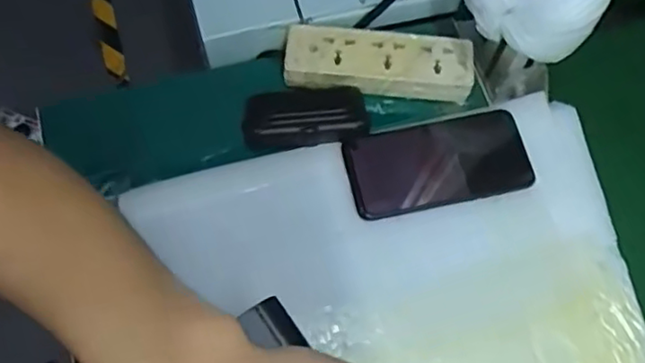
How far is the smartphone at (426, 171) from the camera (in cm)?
55.1
